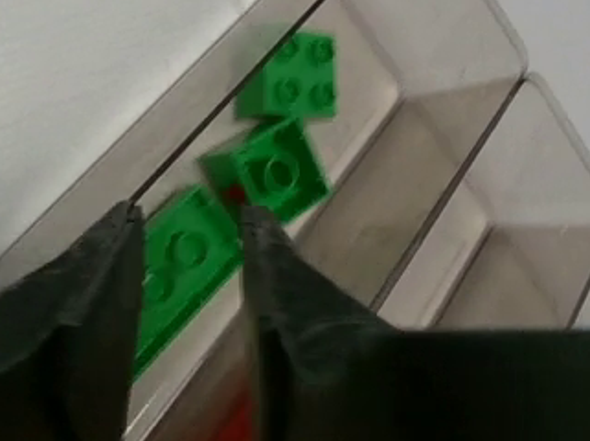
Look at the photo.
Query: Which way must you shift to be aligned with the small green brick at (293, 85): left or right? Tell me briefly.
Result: Right, I think.
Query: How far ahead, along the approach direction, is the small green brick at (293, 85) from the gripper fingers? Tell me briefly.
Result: About 4 inches, forward only.
